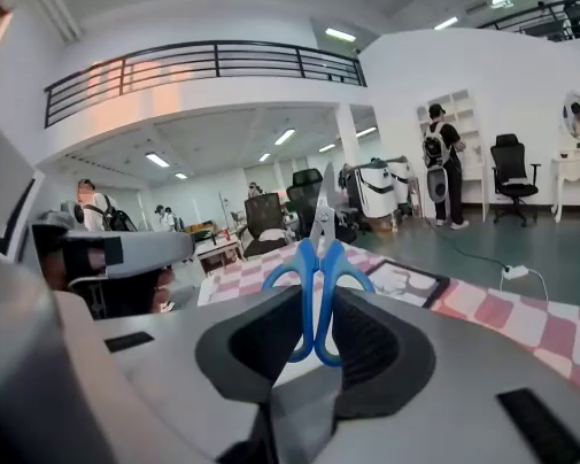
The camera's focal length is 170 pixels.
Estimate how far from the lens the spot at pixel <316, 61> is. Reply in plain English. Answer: The camera is separated from the spot at pixel <316, 61> by 2.446 m.
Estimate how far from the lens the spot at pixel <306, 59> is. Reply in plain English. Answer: The camera is separated from the spot at pixel <306, 59> by 2.364 m.
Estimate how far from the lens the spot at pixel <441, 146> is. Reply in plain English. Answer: The camera is separated from the spot at pixel <441, 146> by 1.419 m.
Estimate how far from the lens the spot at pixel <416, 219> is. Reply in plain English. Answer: The camera is separated from the spot at pixel <416, 219> by 2.316 m.
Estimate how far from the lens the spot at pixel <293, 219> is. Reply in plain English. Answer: The camera is separated from the spot at pixel <293, 219> by 2.733 m.
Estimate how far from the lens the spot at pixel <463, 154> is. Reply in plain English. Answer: The camera is separated from the spot at pixel <463, 154> by 1.632 m.
